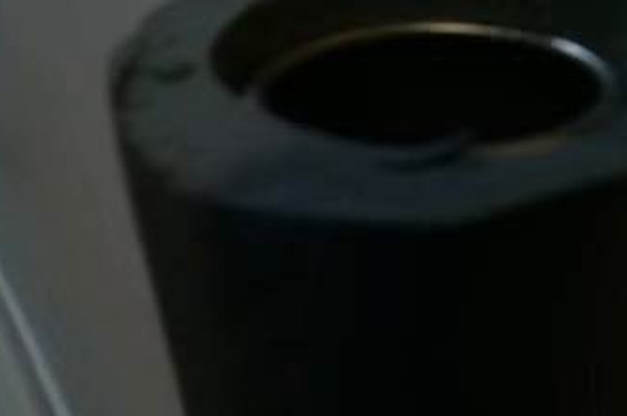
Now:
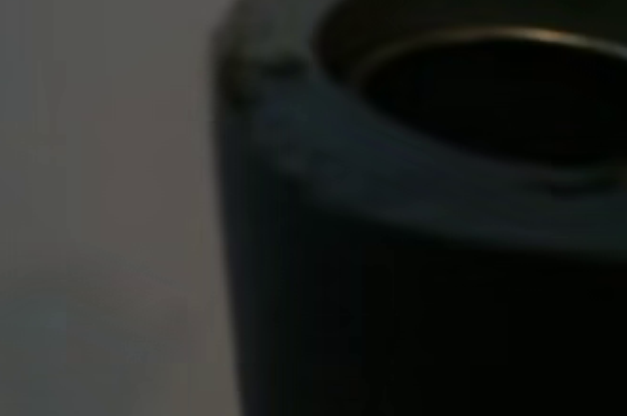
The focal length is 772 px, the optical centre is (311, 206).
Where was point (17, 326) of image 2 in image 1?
hidden
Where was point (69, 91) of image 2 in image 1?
hidden
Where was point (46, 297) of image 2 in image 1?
hidden
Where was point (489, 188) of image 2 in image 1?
on the gripper
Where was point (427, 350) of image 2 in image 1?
on the gripper
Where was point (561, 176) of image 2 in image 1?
on the gripper
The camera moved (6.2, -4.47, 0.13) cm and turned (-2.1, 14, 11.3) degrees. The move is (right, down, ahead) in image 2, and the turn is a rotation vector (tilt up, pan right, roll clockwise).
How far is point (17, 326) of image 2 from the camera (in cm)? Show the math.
In image 1: hidden, so can't triangulate
Depth by eye ≈ 40.5 cm
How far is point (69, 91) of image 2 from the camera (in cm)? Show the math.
In image 1: hidden, so can't triangulate
Depth by eye ≈ 31.9 cm
